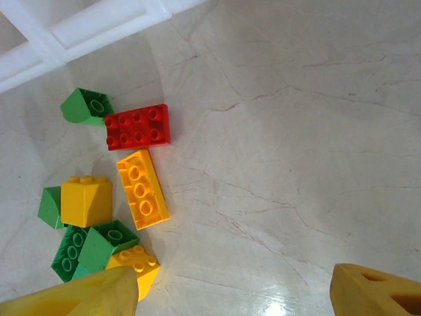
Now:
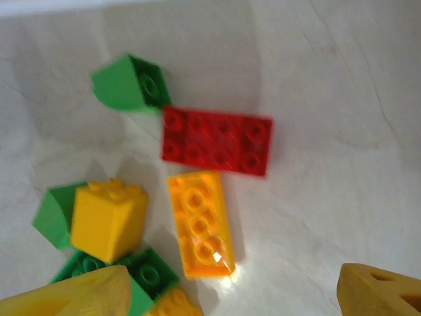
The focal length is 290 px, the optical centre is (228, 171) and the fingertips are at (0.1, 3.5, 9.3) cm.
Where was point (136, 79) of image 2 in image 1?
[84, 101]
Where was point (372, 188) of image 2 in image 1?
[237, 136]
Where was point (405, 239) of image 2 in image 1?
[265, 164]
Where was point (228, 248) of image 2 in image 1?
[159, 201]
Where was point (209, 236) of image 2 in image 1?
[147, 196]
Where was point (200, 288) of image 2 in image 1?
[152, 240]
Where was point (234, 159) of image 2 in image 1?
[146, 135]
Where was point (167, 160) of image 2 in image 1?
[111, 149]
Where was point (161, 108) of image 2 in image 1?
[105, 117]
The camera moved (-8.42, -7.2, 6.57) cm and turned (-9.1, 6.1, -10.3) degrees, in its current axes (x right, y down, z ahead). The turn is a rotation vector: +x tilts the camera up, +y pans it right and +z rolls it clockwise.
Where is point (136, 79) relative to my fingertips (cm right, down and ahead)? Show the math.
Match in image 1: (84, 101)
Lens distortion: small
Corrected for the turn = (84, 101) rotated by (9.1, -6.1, 10.3) degrees = (54, 12)
Shift in x = 54 - 136 = -82 px
Pixels from centre = 54 - 228 = -174 px
Depth = (focal length × move right - pixels from centre × move ahead) / shift = (290 × (-8.42) - (-174) × 6.57) / (-82) = (-2441.8 - (-1143.18)) / (-82) = -1298.62 / (-82) = 15.8 cm
Right of the camera = (x - centre x) × depth / focal length = (136 - 228) × 15.8 / 290 = -5.0 cm
Down from the camera = (y - centre y) × depth / focal length = (79 - 171) × 15.8 / 290 = -5.0 cm
From the fingertips = (right, down, depth) - fingertips = (-5.0, -5.0, 15.8) - (0.1, 3.5, 9.3) = (-5.1, -8.5, 6.5) cm
Between the fingers? no
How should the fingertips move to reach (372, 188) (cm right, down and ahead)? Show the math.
Match in image 1: (237, 136)
Lens distortion: small
Corrected for the turn = (237, 136) rotated by (9.1, -6.1, 10.3) degrees = (217, 88)
Shift in x = 217 - 372 = -155 px
Pixels from centre = 217 - 228 = -11 px
Depth = (focal length × move right - pixels from centre × move ahead) / shift = (290 × (-8.42) - (-11) × 6.57) / (-155) = (-2441.8 - (-72.27)) / (-155) = -2369.53 / (-155) = 15.3 cm
Right of the camera = (x - centre x) × depth / focal length = (372 - 228) × 15.3 / 290 = 7.6 cm
Down from the camera = (y - centre y) × depth / focal length = (188 - 171) × 15.3 / 290 = 0.9 cm
From the fingertips = (right, down, depth) - fingertips = (7.6, 0.9, 15.3) - (0.1, 3.5, 9.3) = (7.5, -2.6, 6.0) cm
Between the fingers? no
